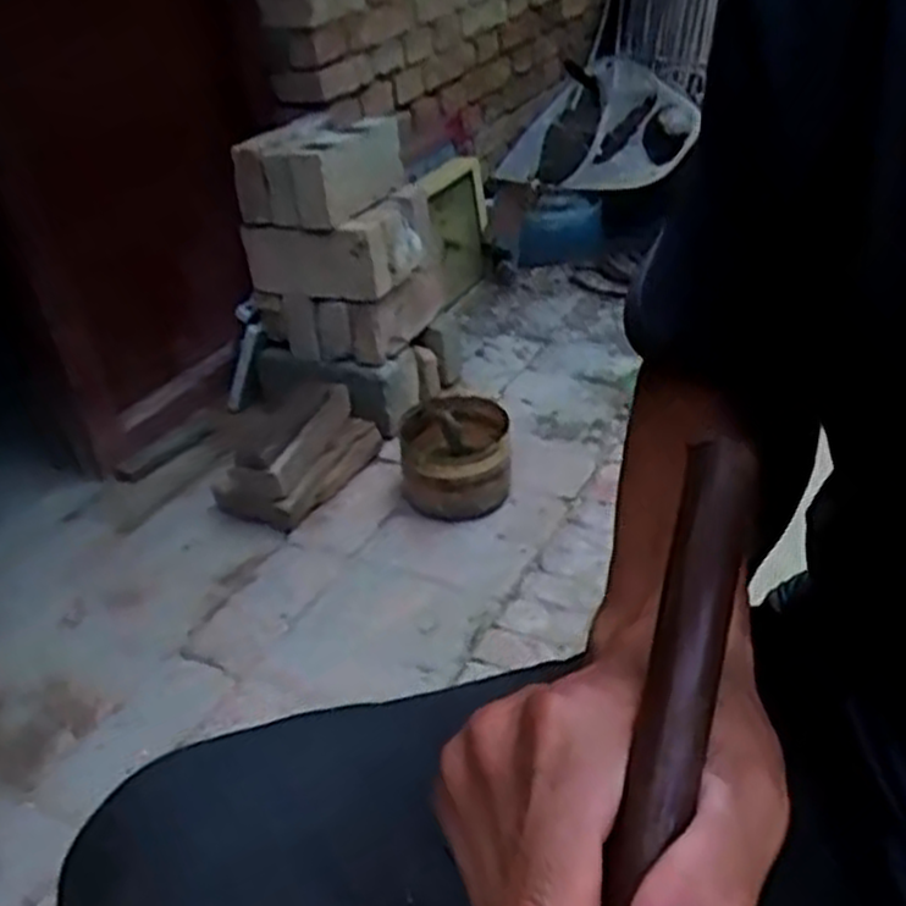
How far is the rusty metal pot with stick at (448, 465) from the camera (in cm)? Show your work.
Edge pixels: (454, 394), (454, 521)
Actual size ≈ 18.8 cm
Size in the image = 521 - 394 = 127 px
Focal length ≈ 960 px
Distance = focal length * actual size / size in the image = 960 * 18.8 / 127 = 142.1 cm
